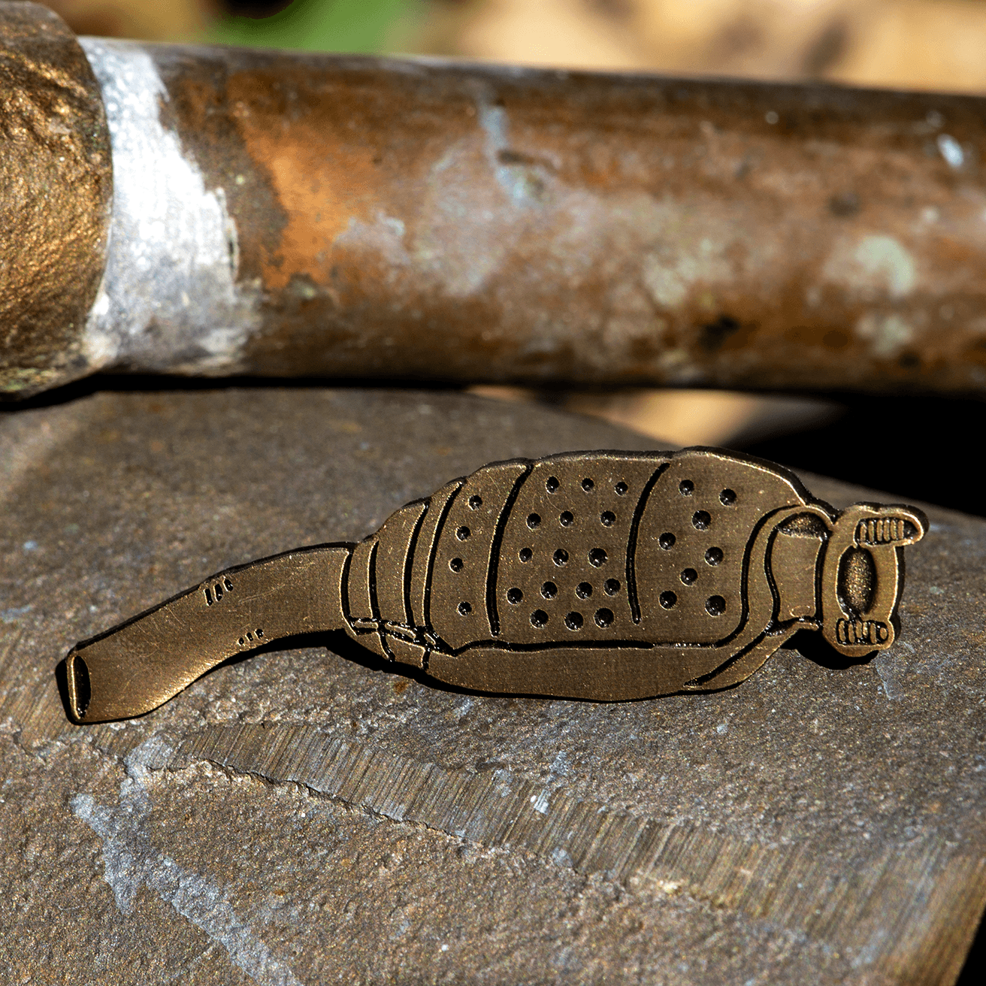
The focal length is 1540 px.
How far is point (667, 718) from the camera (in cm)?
8.8
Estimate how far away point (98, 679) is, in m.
0.093
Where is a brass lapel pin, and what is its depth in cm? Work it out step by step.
Pixel: (545, 585)
Endpoints: (72, 650), (924, 531)
Size in pixels = sqrt((924 - 72)**2 + (650 - 531)**2) = 860 px
Physical size ~ 4.9 cm
Distance = focal length * physical size / size in pixels = 1540 * 4.9 / 860 = 8.8 cm
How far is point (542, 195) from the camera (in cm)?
10.9
